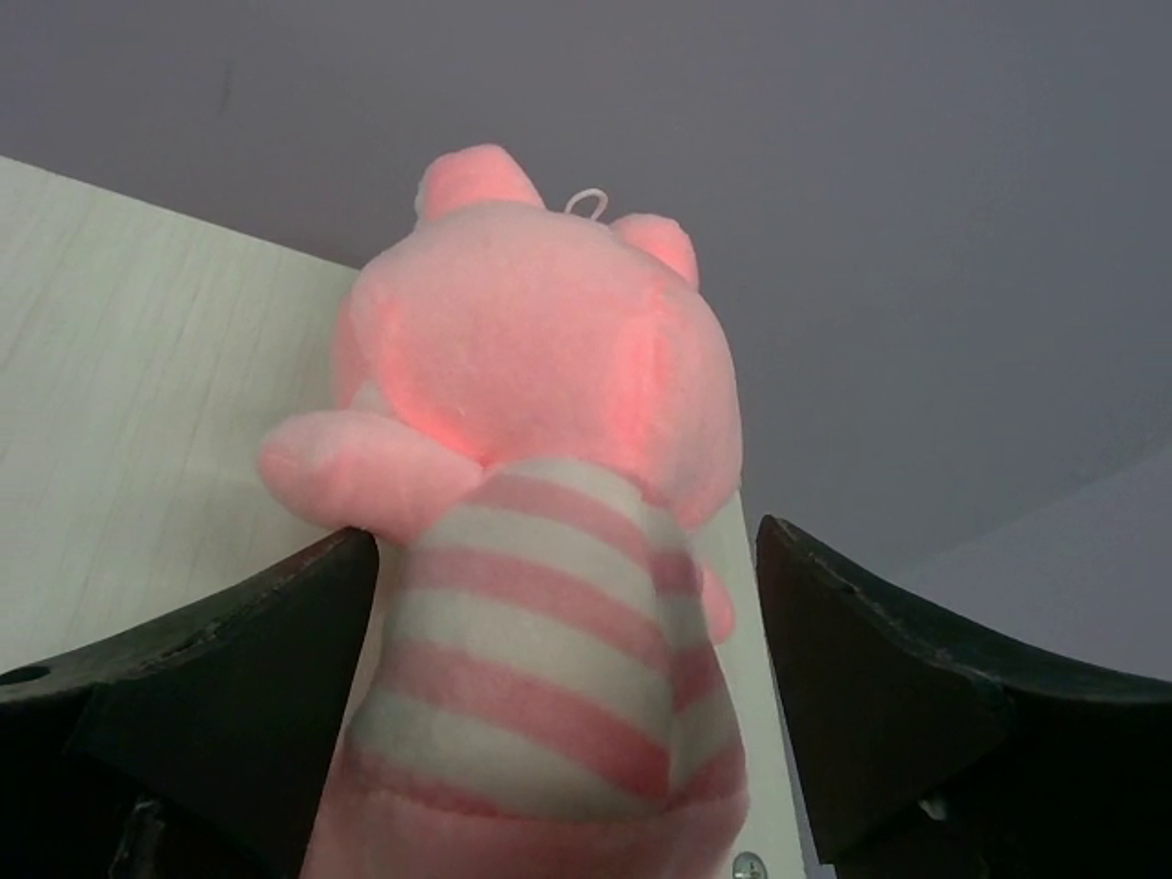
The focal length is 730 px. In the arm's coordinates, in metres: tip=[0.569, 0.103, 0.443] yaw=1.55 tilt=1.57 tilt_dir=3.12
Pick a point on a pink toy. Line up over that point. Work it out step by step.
Pink toy: at (531, 431)
Spot straight below the gripper: (564, 538)
Gap right in the image ≈ -0.017 m
Gap up in the image ≈ 0.006 m
Image right, in the arm's axes = (cos(yaw), sin(yaw)) = (cos(1.55), sin(1.55)) = (0.021, 1.000)
Image up, in the arm's axes = (-sin(yaw), cos(yaw)) = (-1.000, 0.021)
Move = gap right × image right + gap up × image up = -0.017 × (0.021, 1.000) + 0.006 × (-1.000, 0.021) = (-0.006, -0.017) m
Goal = tip + move = (0.569, 0.103) + (-0.006, -0.017) = (0.563, 0.086) m
Distance to move = √((-0.006)² + (-0.017)²) = 0.018 m
Lined up before the move (within 0.02 m)? 0.018 < 0.02, so yes
